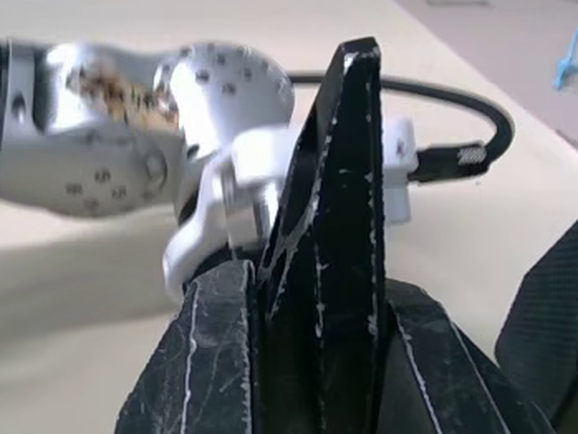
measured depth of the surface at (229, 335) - 71 mm
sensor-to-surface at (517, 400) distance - 67 mm
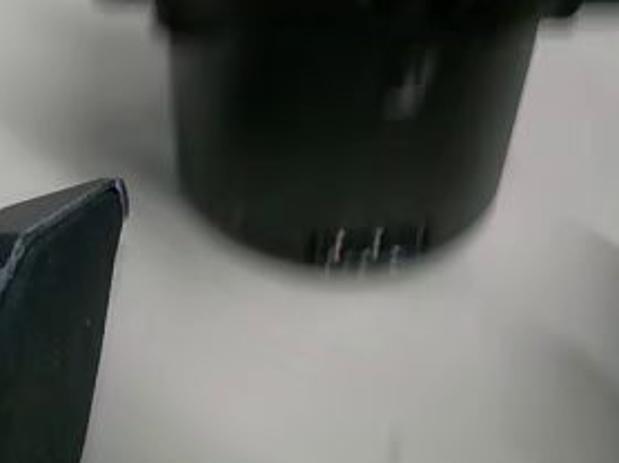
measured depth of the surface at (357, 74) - 95 mm
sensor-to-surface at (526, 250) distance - 123 mm
